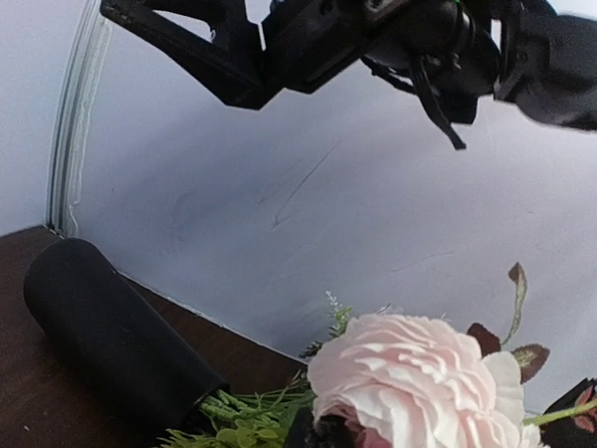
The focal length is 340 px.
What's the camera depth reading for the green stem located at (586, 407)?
181 millimetres.
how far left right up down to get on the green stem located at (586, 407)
Right 210 millimetres; down 100 millimetres.
